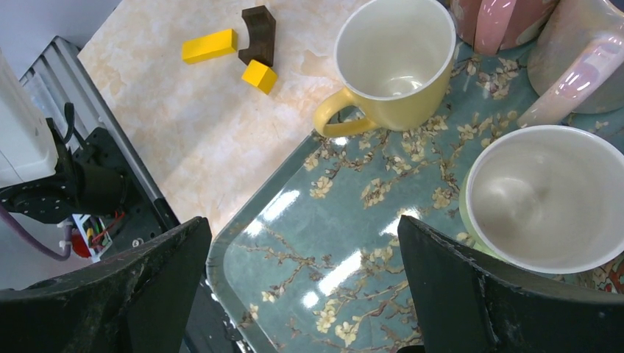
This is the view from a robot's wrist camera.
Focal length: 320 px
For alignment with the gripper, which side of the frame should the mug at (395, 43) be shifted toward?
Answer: left
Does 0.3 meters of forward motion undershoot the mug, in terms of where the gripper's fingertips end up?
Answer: No.
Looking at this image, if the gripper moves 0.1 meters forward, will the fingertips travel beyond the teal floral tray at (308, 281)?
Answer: Yes.
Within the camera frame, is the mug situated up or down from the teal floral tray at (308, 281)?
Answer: up
